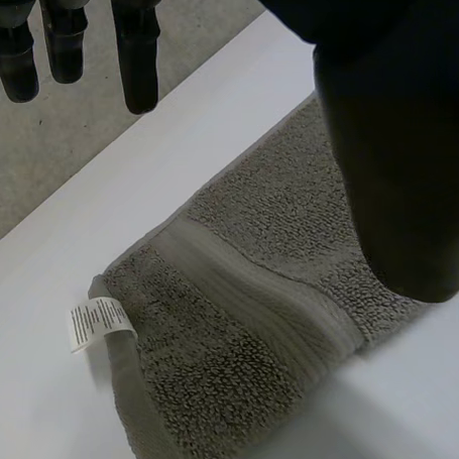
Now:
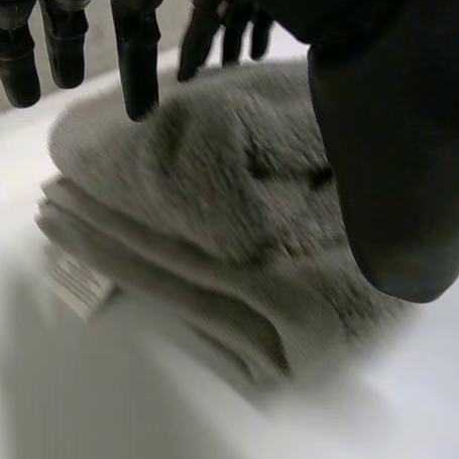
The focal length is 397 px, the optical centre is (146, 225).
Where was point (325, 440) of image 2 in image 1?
out of view
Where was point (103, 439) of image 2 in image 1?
out of view
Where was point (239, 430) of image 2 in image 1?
out of view
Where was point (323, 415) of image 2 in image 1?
out of view
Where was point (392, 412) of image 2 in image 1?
out of view
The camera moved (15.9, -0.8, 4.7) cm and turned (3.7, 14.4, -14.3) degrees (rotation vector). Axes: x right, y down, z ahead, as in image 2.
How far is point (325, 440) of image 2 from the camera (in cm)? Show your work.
Same point in image 1: out of view, so can't triangulate
Depth ≈ 21.4 cm
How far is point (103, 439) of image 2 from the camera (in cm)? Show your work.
Same point in image 1: out of view, so can't triangulate
Depth ≈ 23.2 cm
